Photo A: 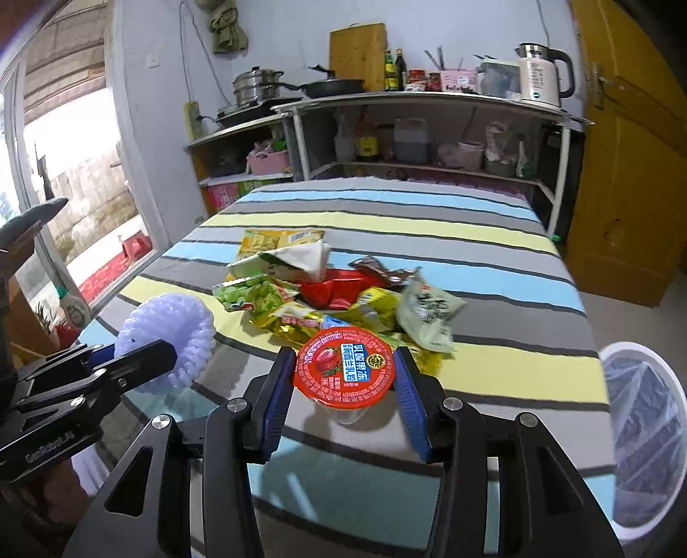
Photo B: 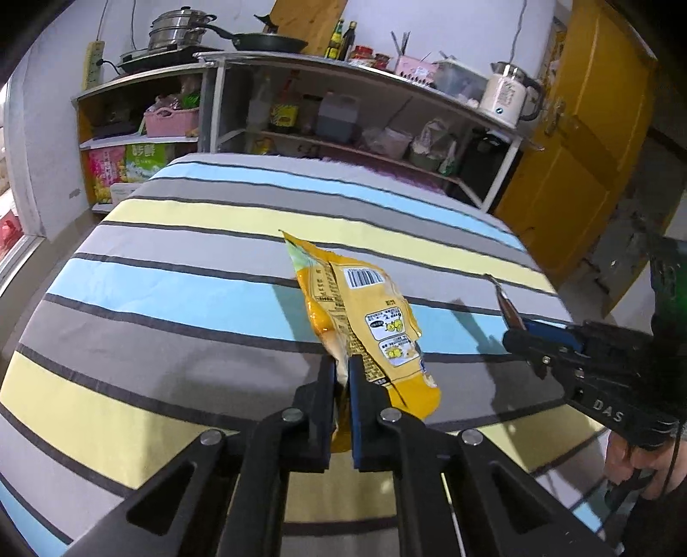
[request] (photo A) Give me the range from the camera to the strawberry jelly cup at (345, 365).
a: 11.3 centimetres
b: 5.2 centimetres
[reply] a: 11.3 centimetres
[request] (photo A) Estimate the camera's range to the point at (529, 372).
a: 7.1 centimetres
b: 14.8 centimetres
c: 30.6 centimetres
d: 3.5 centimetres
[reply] b: 14.8 centimetres
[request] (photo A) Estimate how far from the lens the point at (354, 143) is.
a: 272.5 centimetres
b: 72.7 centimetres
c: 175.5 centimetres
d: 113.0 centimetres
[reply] d: 113.0 centimetres
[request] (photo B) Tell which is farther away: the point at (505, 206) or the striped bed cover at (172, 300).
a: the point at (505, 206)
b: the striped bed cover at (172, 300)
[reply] a: the point at (505, 206)
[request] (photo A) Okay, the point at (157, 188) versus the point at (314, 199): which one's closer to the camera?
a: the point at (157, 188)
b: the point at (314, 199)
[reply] b: the point at (314, 199)
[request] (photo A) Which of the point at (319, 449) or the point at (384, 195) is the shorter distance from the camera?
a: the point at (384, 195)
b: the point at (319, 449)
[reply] b: the point at (319, 449)
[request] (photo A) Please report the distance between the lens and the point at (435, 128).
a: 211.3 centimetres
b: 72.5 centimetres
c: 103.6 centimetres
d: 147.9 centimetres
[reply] c: 103.6 centimetres
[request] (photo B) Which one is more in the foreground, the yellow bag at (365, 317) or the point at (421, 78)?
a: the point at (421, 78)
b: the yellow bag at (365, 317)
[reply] b: the yellow bag at (365, 317)
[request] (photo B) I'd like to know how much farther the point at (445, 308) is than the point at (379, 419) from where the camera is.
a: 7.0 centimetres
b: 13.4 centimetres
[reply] b: 13.4 centimetres
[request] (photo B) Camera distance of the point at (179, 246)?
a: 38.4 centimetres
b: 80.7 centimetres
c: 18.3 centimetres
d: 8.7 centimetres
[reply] c: 18.3 centimetres
